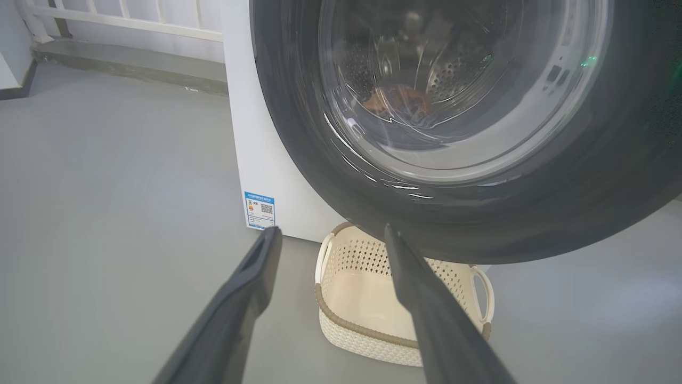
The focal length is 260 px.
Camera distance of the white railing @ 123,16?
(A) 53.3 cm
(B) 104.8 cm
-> (B)
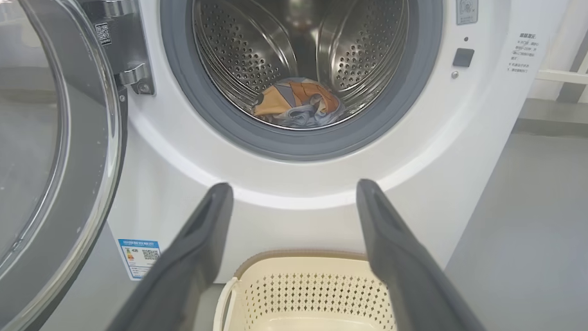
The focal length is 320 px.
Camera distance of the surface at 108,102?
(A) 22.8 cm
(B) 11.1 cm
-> (A)
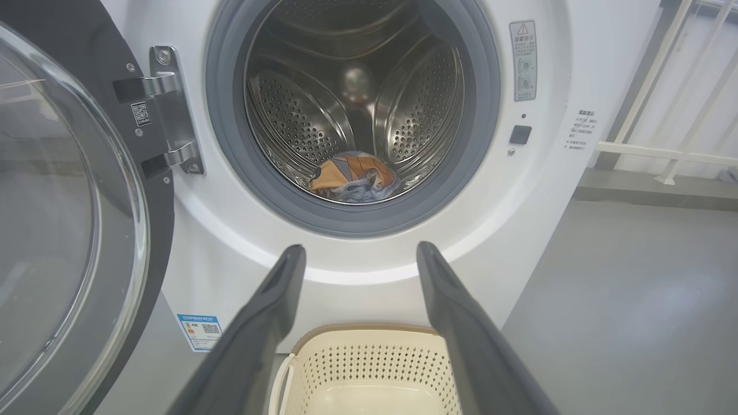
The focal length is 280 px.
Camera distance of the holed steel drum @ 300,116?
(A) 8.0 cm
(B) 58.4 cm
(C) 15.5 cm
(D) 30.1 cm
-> (B)
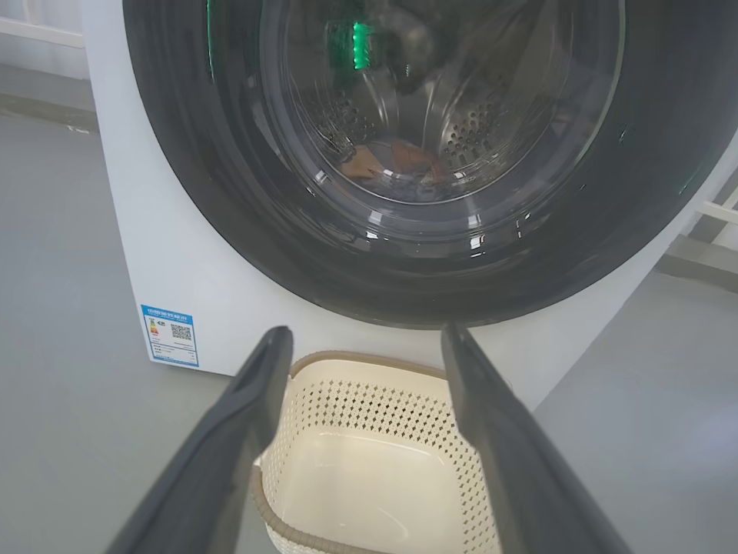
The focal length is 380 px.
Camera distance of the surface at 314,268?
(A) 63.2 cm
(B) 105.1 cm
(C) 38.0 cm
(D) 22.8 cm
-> (C)
